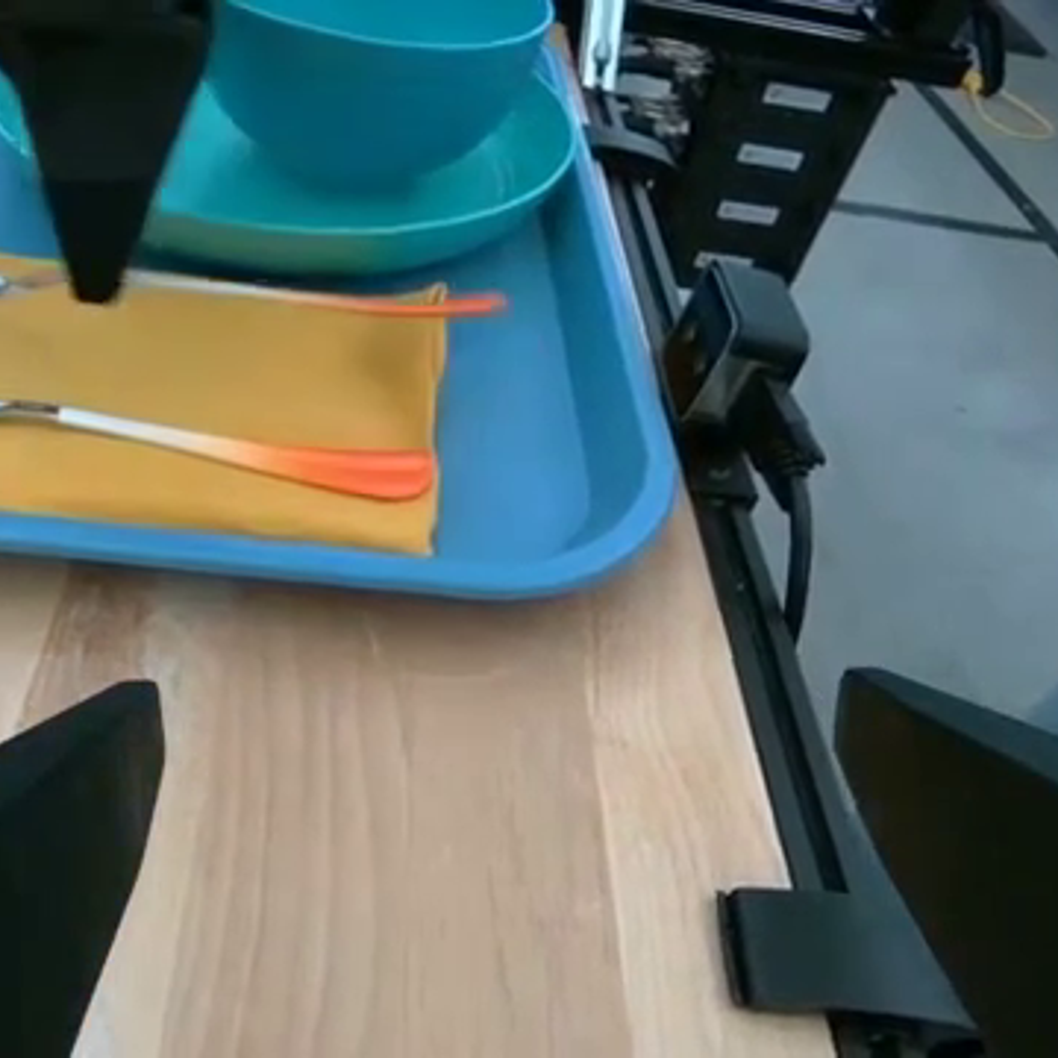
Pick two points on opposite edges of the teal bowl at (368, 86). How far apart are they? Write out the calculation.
Actual span ≈ 11.8 cm
Opposite edges: (218, 95), (518, 95)
Apparent span = 518 - 218 = 300 px
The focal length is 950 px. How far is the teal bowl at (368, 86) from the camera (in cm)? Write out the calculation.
Depth = focal length · actual span / apparent span = 950 · 11.8 / 300 = 37.4 cm
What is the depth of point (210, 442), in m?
0.288
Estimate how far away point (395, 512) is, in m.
0.279
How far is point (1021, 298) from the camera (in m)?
2.456
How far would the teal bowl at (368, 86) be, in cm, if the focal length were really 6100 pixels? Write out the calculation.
Depth = focal length · actual span / apparent span = 6100 · 11.8 / 300 = 239.9 cm
